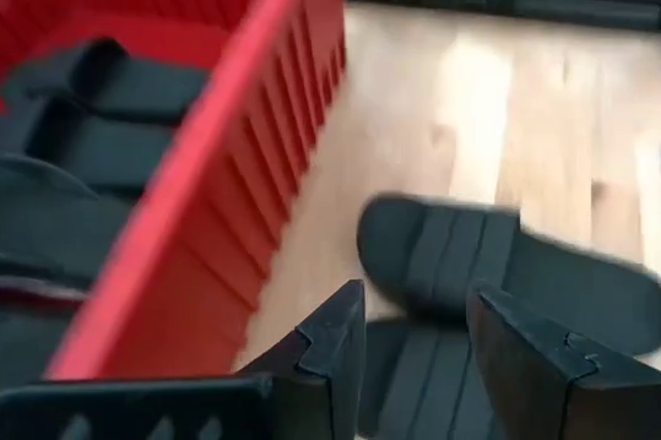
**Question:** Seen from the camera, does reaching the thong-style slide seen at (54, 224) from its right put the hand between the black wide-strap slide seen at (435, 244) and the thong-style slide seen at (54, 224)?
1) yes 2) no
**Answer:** 1

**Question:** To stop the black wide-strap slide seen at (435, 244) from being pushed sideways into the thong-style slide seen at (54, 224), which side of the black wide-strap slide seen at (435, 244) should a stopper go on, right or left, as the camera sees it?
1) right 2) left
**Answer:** 2

